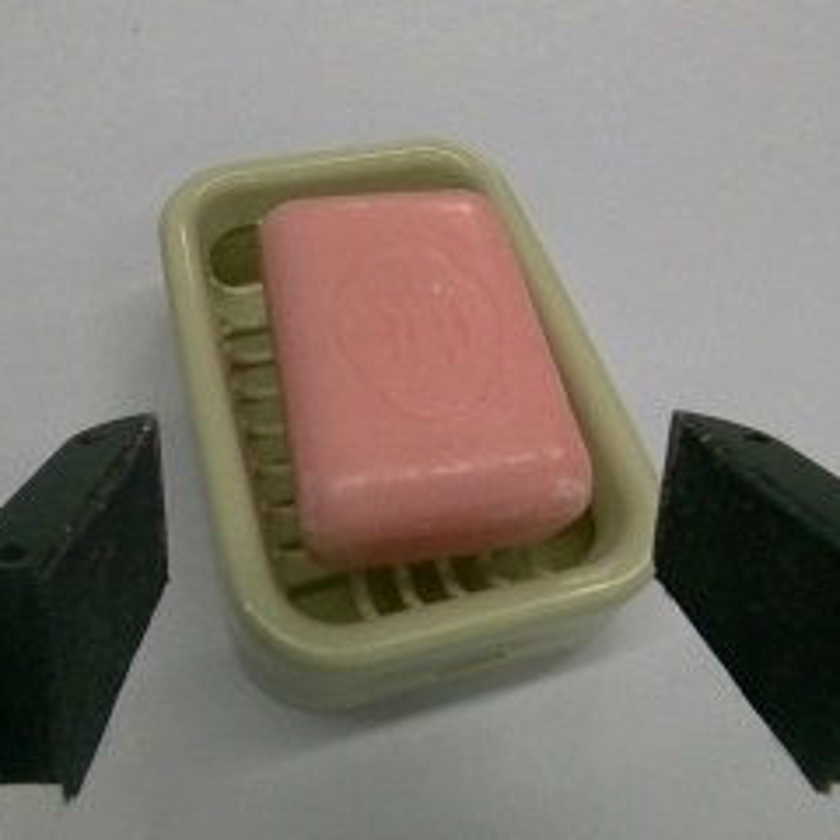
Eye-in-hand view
need width of the soap near (414,369)
Reply in plain English. -> About 51 millimetres.
Report the depth value at the dish near (414,659). Reply in plain English. -> Maybe 130 millimetres.
